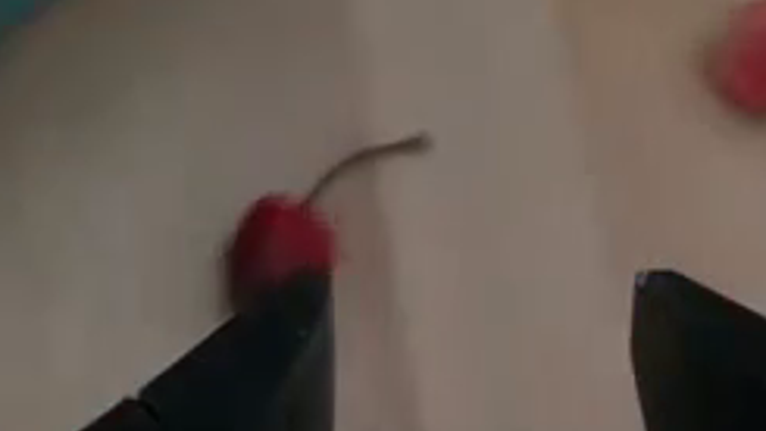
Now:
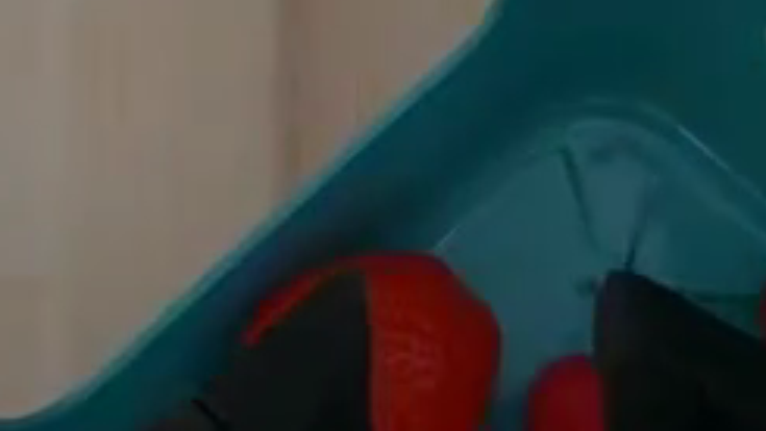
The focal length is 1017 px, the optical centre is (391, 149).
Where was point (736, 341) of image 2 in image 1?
on the gripper
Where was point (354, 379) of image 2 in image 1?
on the gripper
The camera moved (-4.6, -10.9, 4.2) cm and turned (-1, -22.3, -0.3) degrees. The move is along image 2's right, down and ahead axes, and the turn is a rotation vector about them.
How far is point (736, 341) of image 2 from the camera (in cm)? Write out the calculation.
Match in image 1: it moves with the camera, so can't triangulate
Depth by eye ≈ 8.6 cm
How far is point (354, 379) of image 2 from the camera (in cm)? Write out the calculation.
Match in image 1: it moves with the camera, so can't triangulate
Depth by eye ≈ 8.3 cm
